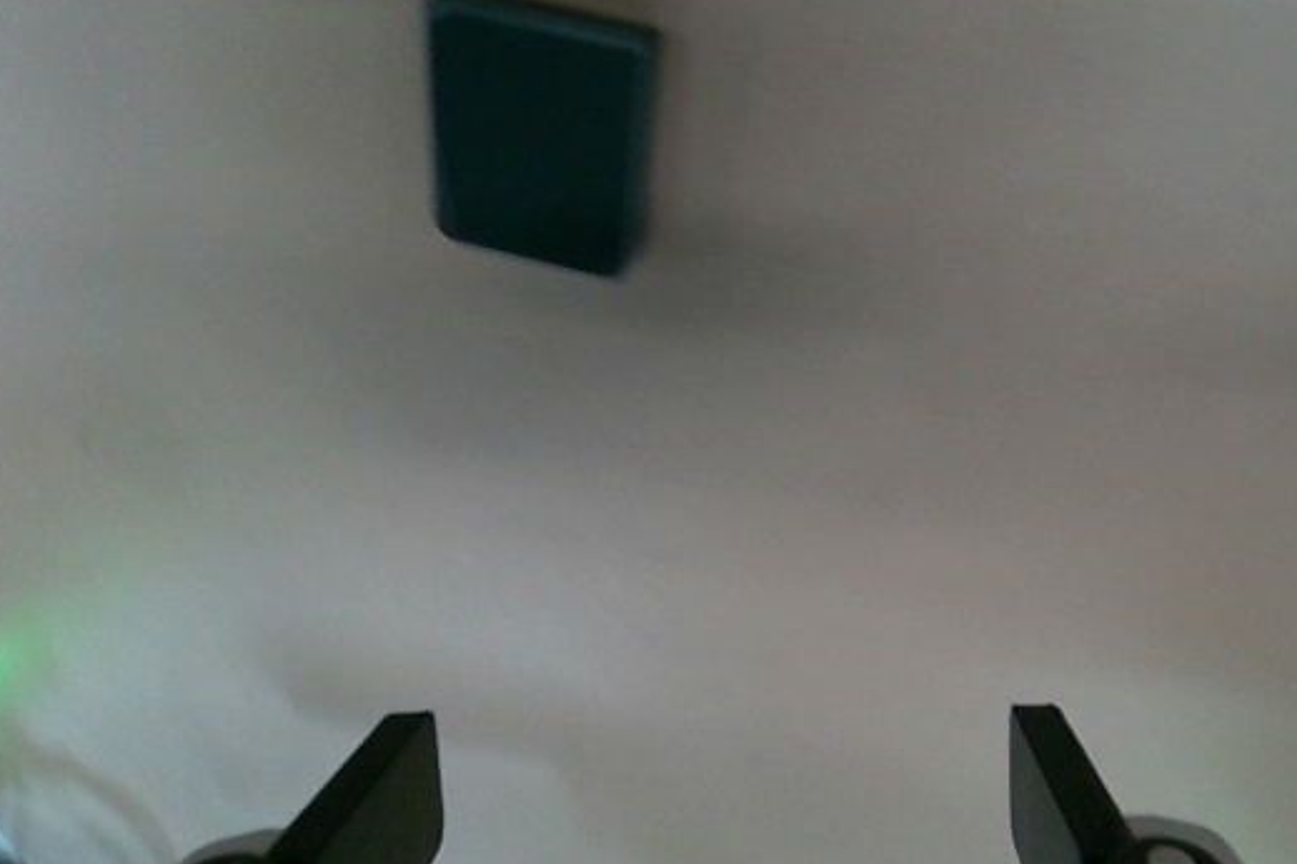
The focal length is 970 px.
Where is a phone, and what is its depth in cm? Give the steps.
Location: (542, 128)
Endpoints: (523, 257), (546, 3)
Apparent size = sqrt((546 - 523)**2 + (257 - 3)**2) = 255 px
True size ~ 8.3 cm
Depth = focal length * true size / apparent size = 970 * 8.3 / 255 = 31.6 cm
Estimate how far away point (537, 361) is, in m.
0.371
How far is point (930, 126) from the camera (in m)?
0.290
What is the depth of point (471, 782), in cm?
53.5
